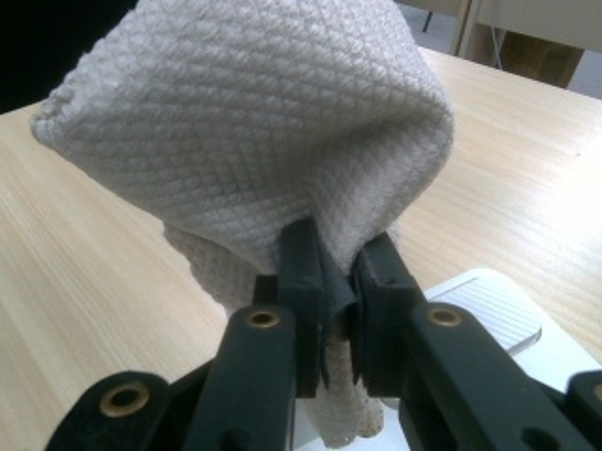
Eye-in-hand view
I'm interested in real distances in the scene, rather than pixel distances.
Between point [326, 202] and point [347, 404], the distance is 4.7 centimetres.
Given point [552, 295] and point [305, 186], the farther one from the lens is point [552, 295].
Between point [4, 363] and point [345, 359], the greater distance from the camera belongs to point [4, 363].
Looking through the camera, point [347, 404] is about 9.4 centimetres away.
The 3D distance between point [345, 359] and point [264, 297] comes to 2.3 centimetres.
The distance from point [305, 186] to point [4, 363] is 19.4 centimetres.
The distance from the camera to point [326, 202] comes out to 9.7 centimetres.
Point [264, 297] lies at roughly 8.4 centimetres from the camera.
